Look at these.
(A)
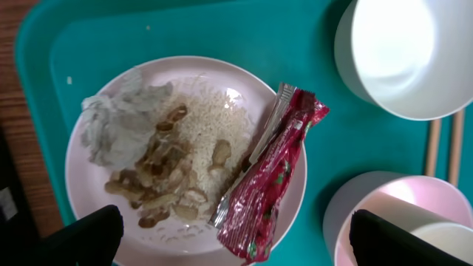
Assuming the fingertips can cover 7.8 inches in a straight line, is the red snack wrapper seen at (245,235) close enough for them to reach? yes
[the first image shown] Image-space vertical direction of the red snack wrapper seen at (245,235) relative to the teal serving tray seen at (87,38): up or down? down
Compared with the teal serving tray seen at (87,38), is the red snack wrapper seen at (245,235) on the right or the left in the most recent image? right
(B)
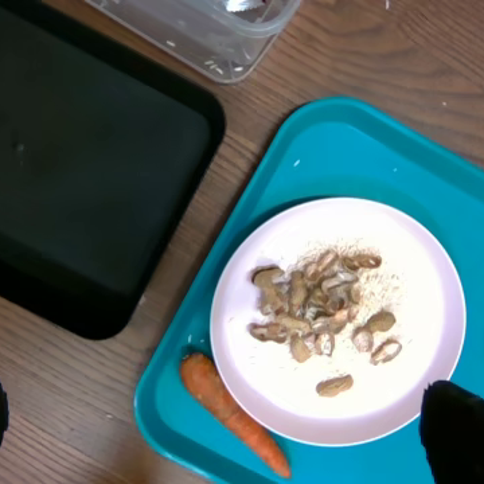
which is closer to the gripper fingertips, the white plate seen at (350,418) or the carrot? the carrot
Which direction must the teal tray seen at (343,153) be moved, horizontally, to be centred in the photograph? left
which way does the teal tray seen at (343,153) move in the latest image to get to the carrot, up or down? down
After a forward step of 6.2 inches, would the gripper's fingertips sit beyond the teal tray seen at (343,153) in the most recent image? no
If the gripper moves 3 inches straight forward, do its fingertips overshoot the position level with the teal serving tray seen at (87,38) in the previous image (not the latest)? no
